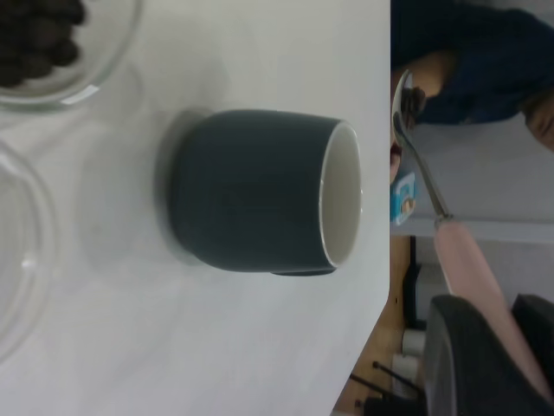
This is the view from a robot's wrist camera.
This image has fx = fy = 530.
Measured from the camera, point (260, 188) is 0.26m away.
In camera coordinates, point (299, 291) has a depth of 0.48m.
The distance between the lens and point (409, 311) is 4.67m.
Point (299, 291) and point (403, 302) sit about 4.37m from each other.
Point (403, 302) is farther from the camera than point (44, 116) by 4.46m.
